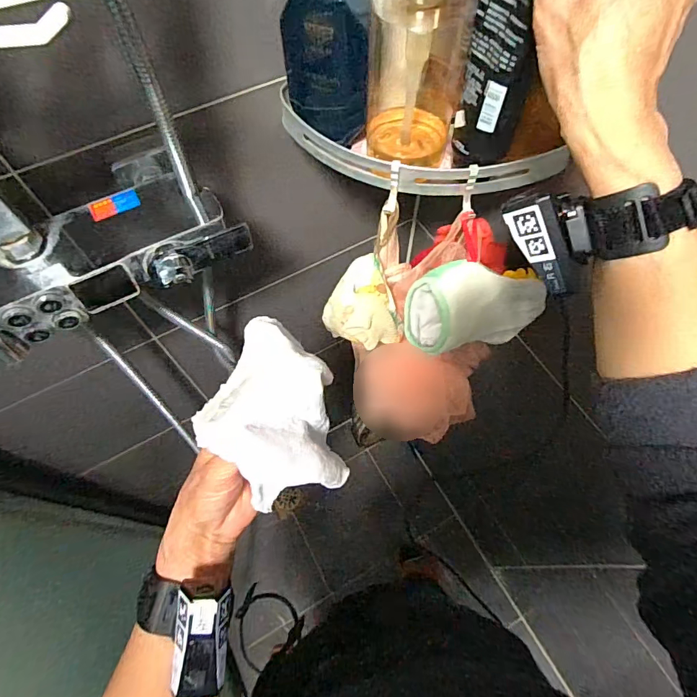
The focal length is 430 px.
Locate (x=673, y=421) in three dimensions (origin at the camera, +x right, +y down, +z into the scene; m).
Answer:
(0.177, 0.039, 0.241)

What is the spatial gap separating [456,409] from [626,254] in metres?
0.33

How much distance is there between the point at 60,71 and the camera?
1.065 feet

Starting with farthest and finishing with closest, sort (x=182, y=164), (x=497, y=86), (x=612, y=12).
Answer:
(x=182, y=164) > (x=497, y=86) > (x=612, y=12)

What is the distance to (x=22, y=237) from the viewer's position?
0.34m

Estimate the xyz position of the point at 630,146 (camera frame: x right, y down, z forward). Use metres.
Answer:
(0.145, -0.105, 0.221)

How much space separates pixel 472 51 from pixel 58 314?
0.39 m

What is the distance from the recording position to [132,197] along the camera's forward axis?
15.14 inches

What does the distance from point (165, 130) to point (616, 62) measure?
0.964 ft

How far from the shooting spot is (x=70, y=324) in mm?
371

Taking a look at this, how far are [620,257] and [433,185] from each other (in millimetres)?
196

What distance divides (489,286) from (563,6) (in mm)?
248

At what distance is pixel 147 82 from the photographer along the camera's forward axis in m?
0.28

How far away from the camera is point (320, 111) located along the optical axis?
0.39 meters

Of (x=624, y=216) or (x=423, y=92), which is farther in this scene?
(x=423, y=92)

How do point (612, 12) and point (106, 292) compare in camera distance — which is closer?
point (612, 12)

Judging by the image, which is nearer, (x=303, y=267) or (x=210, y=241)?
(x=210, y=241)

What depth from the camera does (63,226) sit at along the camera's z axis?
14.44 inches

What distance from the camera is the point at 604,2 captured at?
0.20 m

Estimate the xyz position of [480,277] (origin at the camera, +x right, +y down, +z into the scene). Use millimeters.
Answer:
(130, -71, 426)

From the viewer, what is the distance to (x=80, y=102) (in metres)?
0.35

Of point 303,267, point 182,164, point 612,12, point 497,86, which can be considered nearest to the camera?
point 612,12

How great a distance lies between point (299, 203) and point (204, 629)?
0.47m
